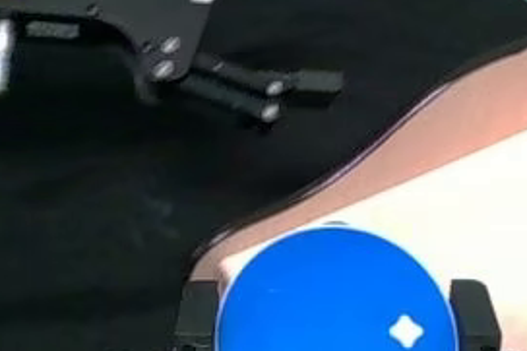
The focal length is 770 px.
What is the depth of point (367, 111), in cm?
45.5
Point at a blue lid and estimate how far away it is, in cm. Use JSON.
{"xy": [336, 344], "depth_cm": 14.6}
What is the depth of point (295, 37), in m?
0.500
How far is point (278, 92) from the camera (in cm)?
28.7
